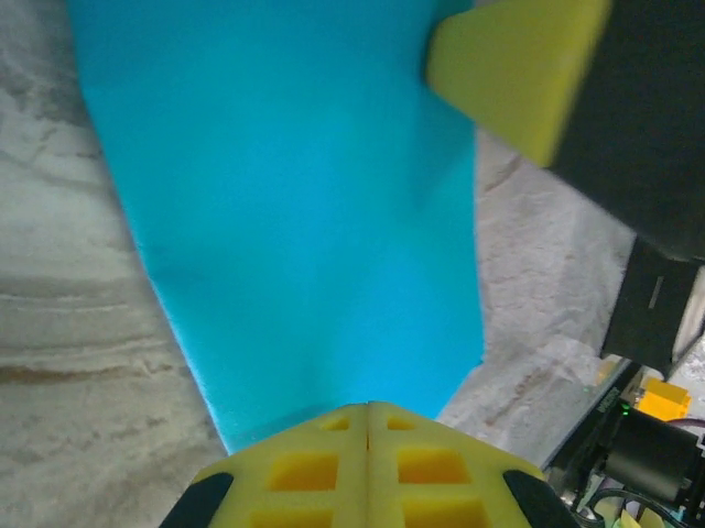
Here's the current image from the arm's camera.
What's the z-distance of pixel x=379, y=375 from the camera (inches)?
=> Roughly 4.8 inches.
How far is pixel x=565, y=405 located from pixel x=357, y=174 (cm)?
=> Roughly 26.1 centimetres.
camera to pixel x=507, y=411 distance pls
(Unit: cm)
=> Estimated at 21.0 centimetres.
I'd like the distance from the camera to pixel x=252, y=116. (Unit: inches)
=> 3.0 inches.
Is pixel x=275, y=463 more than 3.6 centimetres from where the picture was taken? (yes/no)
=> yes
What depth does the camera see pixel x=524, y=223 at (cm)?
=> Roughly 16.8 centimetres from the viewpoint.
